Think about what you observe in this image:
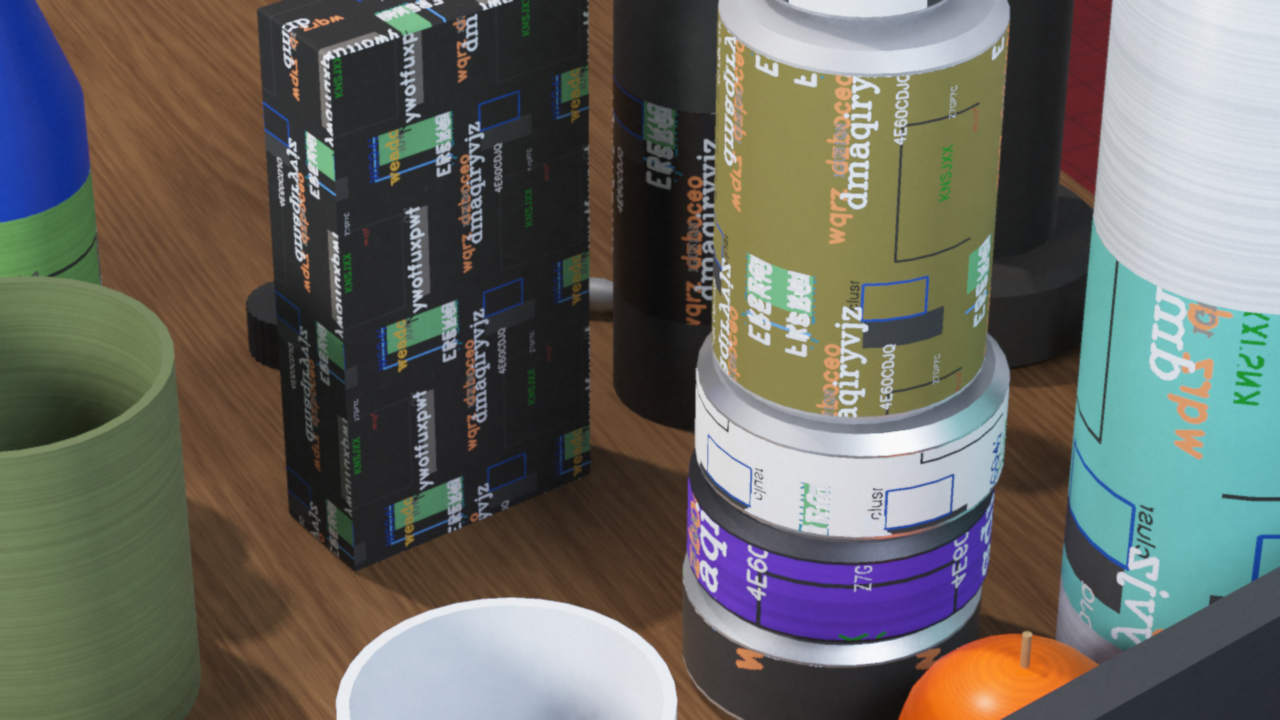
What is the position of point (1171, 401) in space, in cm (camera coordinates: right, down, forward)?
(13.6, 1.1, 85.5)

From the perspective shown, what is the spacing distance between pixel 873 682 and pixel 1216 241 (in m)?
0.169

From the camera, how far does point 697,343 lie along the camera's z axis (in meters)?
1.046

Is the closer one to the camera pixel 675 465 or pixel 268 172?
pixel 268 172

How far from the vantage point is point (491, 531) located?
1.017 metres

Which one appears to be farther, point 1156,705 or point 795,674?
point 795,674

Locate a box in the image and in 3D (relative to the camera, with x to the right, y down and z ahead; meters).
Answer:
(427, 260), at (-0.061, -0.029, 0.960)

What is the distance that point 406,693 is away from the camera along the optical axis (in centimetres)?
84.1

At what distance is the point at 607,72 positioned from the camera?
4.167 ft

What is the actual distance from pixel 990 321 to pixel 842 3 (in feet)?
0.902

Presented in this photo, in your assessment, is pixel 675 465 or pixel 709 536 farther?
pixel 675 465

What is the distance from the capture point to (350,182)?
0.930 meters

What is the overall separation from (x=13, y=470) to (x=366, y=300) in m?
0.133

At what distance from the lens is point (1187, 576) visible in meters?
0.879

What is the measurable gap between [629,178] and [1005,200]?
130 millimetres

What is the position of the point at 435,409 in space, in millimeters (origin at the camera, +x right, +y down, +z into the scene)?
(-61, 15, 989)

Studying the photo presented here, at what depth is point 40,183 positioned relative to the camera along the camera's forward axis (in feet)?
3.103

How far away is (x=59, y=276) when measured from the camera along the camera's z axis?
965 millimetres
